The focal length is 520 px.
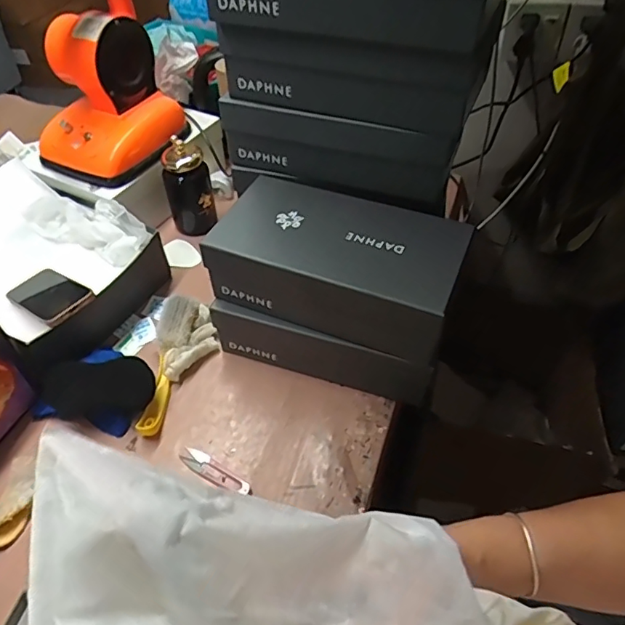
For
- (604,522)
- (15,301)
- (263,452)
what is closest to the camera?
(604,522)

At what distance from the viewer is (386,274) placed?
58.2 centimetres

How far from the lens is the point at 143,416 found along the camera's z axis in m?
0.67

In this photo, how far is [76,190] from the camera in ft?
2.76

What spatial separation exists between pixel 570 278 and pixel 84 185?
2.904 ft

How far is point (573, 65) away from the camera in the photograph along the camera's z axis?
0.83 m

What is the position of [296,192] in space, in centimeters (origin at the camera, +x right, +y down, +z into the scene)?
(-2.1, -15.6, 67.8)

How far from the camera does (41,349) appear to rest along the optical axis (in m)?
0.67

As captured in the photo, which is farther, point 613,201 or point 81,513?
point 613,201

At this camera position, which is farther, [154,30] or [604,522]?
[154,30]

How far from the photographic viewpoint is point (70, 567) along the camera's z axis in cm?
29.0

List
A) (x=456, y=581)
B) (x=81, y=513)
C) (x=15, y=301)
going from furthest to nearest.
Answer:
(x=15, y=301) > (x=456, y=581) > (x=81, y=513)

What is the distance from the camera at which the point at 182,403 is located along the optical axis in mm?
702

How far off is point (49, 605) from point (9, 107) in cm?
130.4

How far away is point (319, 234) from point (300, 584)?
409mm

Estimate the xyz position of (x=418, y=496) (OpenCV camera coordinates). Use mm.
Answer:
(238, 414, 1168)

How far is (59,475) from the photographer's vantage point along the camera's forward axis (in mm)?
324

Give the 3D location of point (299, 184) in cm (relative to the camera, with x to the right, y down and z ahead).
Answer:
(-1.8, -17.1, 69.3)

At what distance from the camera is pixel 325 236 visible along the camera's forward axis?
632 mm

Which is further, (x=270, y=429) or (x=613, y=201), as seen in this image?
(x=613, y=201)

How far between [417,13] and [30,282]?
624mm

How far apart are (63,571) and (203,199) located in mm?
687

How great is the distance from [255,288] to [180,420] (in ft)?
0.68
